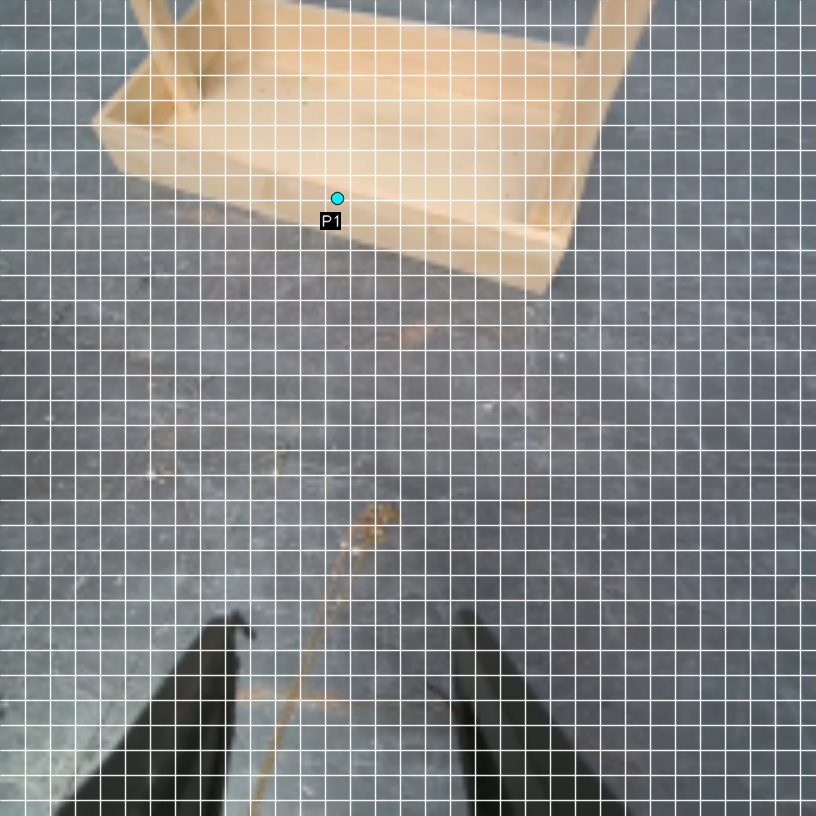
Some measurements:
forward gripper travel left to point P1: 8.7 inches.
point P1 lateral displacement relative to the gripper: Left 0.2 inches.
